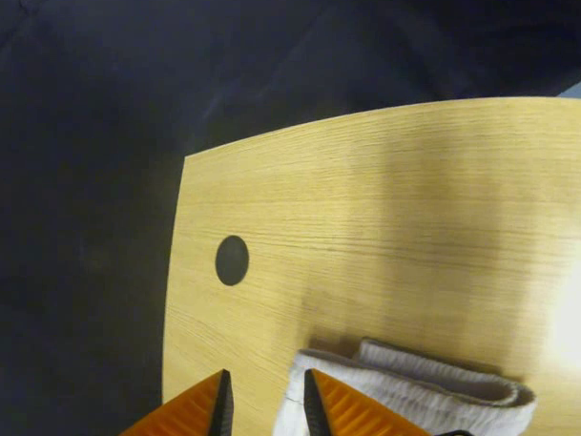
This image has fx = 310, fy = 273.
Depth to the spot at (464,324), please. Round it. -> 15 cm
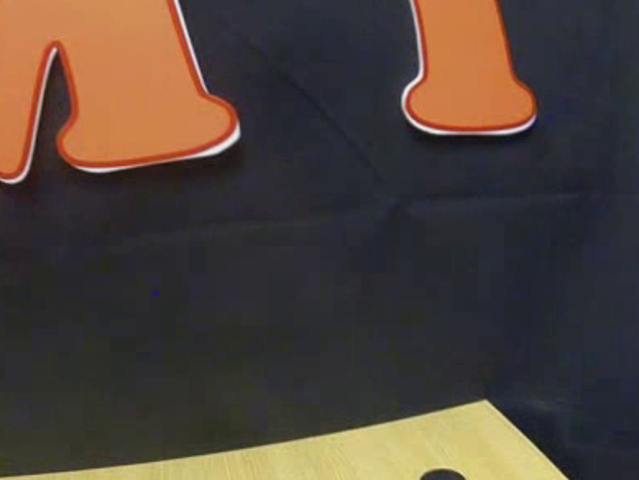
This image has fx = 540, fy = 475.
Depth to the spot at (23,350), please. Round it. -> 47 cm
